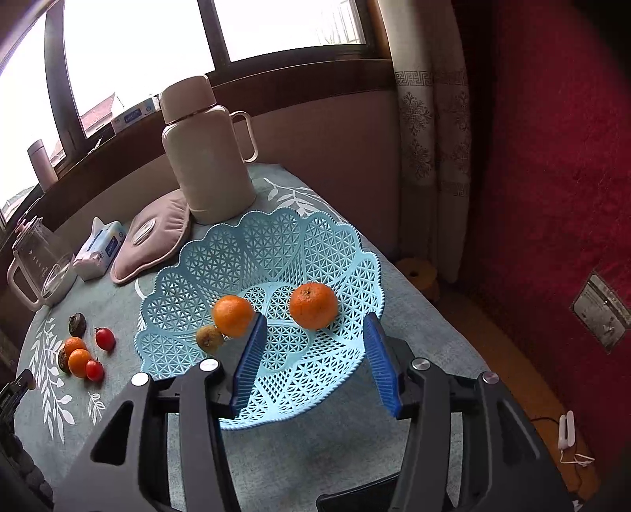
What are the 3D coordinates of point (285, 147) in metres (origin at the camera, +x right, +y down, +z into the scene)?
(-0.078, -0.313, 0.631)

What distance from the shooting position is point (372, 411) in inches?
5.51

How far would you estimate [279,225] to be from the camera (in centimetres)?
25.9

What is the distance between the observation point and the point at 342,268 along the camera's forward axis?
0.714ft

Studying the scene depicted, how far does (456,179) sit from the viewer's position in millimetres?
699

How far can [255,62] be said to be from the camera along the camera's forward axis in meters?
0.53

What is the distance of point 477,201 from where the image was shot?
73.4 cm

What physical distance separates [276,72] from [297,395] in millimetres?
679

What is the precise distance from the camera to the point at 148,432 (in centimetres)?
4.4

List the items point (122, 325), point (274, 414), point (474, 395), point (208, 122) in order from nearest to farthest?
point (474, 395) → point (274, 414) → point (122, 325) → point (208, 122)

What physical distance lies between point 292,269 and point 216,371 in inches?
7.32

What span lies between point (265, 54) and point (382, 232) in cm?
81.5

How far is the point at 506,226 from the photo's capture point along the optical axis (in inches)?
25.56

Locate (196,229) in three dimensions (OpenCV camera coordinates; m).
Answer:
(-0.197, -0.050, 0.375)

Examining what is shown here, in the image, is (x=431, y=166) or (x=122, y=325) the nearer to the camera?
(x=122, y=325)

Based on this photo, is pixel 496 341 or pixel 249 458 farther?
pixel 496 341

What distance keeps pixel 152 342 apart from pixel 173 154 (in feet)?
0.92

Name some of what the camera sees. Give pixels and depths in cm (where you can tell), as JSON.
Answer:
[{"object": "light blue lattice basket", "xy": [276, 244], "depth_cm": 26.3}, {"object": "small yellow-brown fruit", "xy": [210, 338], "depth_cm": 19.2}, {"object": "red carpet", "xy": [552, 197]}]
